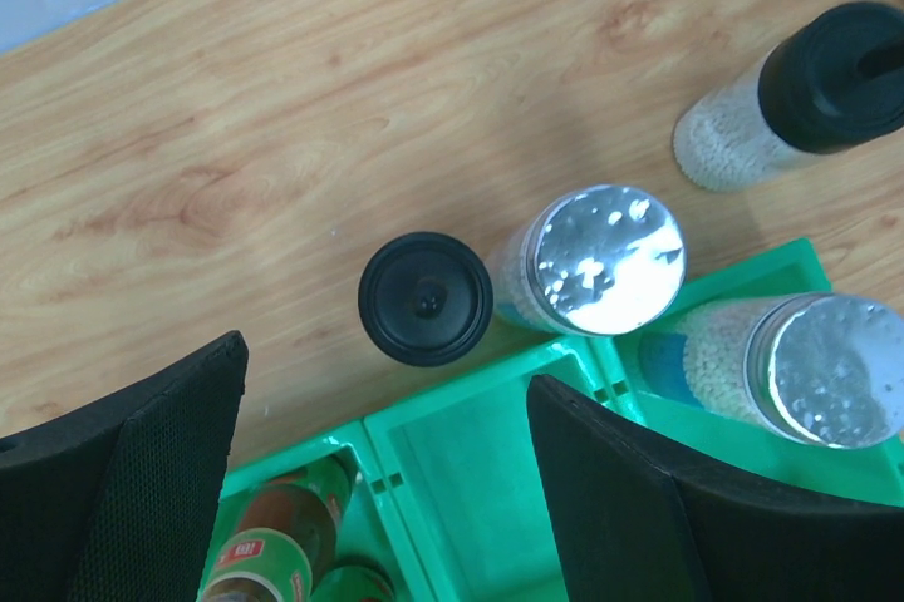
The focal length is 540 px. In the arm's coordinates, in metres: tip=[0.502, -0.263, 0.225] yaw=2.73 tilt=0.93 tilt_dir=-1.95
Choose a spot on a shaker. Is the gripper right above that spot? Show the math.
Shaker: pixel (817, 99)
Where the gripper would land: (395, 359)
Offset right in the image: about 0.185 m
Offset up in the image: about 0.118 m
Image right, in the arm's axes = (cos(yaw), sin(yaw)) = (cos(2.73), sin(2.73)) = (-0.916, 0.400)
Image up, in the arm's axes = (-sin(yaw), cos(yaw)) = (-0.400, -0.916)
Move = offset right * image right + offset up * image up = 0.185 * (-0.916, 0.400) + 0.118 * (-0.400, -0.916) = (-0.217, -0.034) m
New position = tip + move = (0.502, -0.263) + (-0.217, -0.034) = (0.285, -0.297) m
Distance to move = sqrt((-0.217)^2 + (-0.034)^2) = 0.220 m
Lined up (within 0.02 m)? 0.220 >= 0.02, so no
